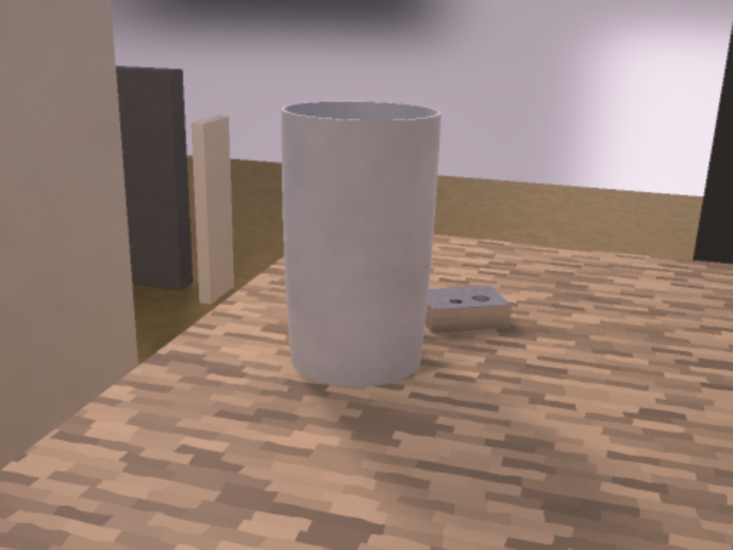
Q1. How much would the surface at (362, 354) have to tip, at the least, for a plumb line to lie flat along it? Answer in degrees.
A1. about 4°

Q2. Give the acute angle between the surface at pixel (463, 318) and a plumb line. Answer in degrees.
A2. about 0°

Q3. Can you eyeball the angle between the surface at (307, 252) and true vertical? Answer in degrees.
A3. about 2°

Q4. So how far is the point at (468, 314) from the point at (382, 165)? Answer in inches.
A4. about 7.9 in

